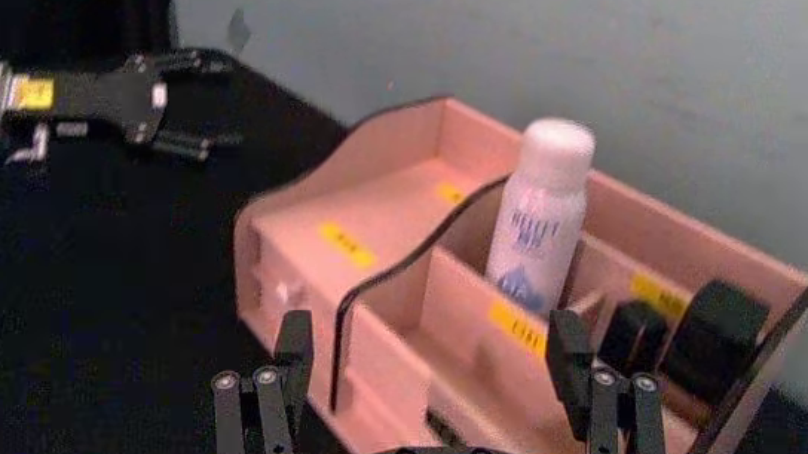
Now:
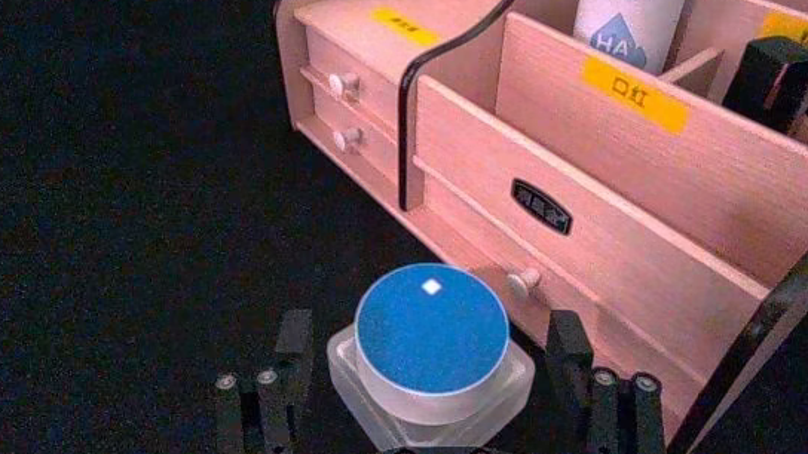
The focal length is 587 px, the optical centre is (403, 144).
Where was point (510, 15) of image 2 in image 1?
[434, 251]
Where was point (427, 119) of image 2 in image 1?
[358, 341]
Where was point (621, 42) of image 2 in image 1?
[522, 286]
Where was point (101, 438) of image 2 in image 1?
out of view
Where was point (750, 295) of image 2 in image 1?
out of view
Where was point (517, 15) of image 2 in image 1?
[440, 250]
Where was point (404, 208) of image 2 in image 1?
[334, 410]
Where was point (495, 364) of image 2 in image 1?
out of view
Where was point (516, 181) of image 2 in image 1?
[428, 410]
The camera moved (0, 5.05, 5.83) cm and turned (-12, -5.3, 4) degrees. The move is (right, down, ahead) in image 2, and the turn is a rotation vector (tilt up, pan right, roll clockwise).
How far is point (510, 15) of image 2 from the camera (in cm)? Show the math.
Match in image 1: (434, 251)
Lens distortion: small
Without the rotation = (434, 251) rotated by (12, 5.3, -4) degrees = (491, 123)
Parallax in y = 123 - 15 = 108 px
Pixels from centre = 123 - 144 = -21 px
Depth = (focal length · move down - pixels from centre · move ahead) / parallax = (587 · 5.05 - (-21) · 5.83) / 108 = (2964.35 - (-122.43)) / 108 = 3086.78 / 108 = 28.6 cm
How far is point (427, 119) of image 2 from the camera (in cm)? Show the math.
Match in image 1: (358, 341)
Lens distortion: small
Without the rotation = (358, 341) rotated by (12, 5.3, -4) degrees = (422, 212)
Parallax in y = 212 - 119 = 93 px
Pixels from centre = 212 - 144 = 68 px
Depth = (focal length · move down - pixels from centre · move ahead) / parallax = (587 · 5.05 - 68 · 5.83) / 93 = (2964.35 - 396.44) / 93 = 2567.91 / 93 = 27.6 cm
